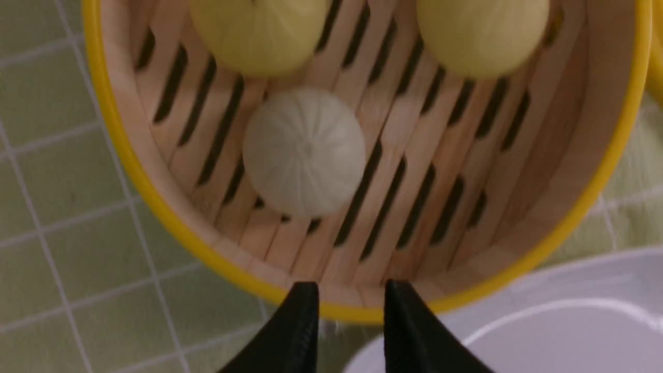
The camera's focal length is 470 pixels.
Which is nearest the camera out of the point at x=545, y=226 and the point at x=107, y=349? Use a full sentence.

For the point at x=545, y=226 versus the point at x=107, y=349, closer to the camera is the point at x=545, y=226.

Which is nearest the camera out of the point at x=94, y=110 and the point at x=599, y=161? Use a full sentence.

For the point at x=94, y=110 versus the point at x=599, y=161, closer to the camera is the point at x=599, y=161.

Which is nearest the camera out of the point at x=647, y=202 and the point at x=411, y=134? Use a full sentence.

For the point at x=647, y=202 versus the point at x=411, y=134, closer to the camera is the point at x=411, y=134.

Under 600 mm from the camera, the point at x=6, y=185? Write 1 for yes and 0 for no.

1

